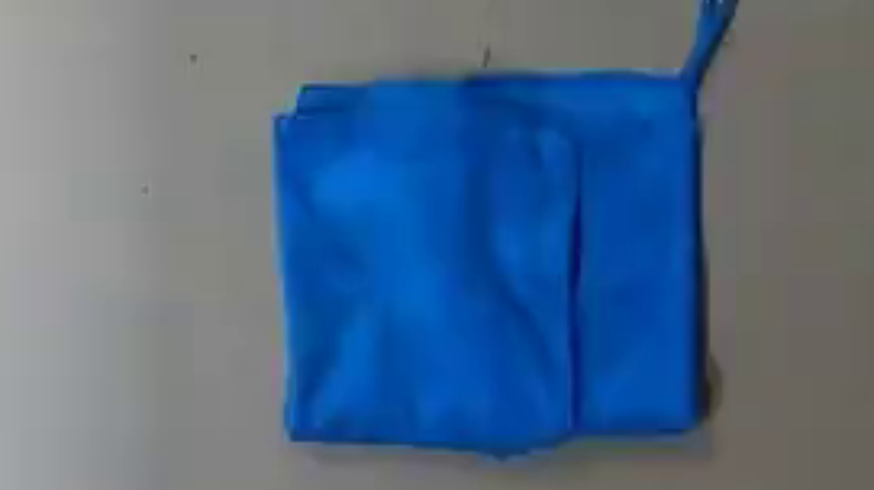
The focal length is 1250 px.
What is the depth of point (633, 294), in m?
0.51
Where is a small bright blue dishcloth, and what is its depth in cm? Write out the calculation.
Pixel: (491, 233)
Edge pixels: (280, 221), (699, 204)
Size in pixels = sqrt((699 - 280)**2 + (221 - 204)**2) = 419 px
Actual size ~ 16.9 cm
Distance = focal length * actual size / size in pixels = 1250 * 16.9 / 419 = 50.4 cm
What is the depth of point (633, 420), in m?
0.51
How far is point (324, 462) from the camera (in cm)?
53.4
